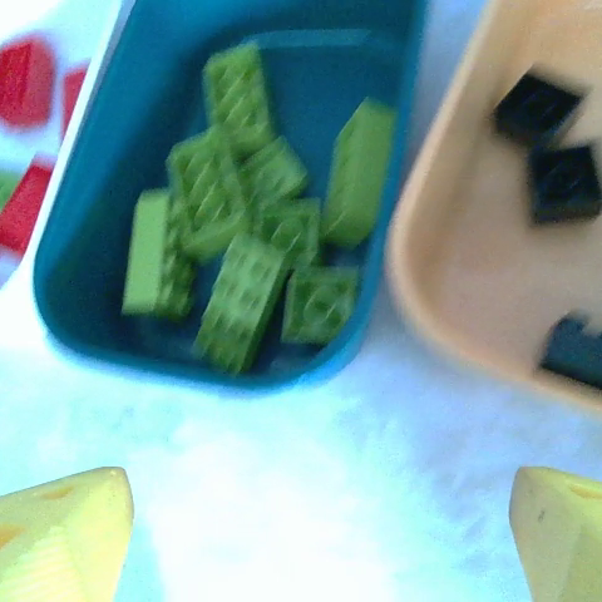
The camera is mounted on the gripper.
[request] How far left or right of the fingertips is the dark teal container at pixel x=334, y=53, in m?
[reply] 0.010 m right.
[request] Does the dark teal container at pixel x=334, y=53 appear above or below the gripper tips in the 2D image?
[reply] Above.
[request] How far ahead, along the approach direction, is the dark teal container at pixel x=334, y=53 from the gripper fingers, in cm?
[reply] Approximately 27.4 cm.
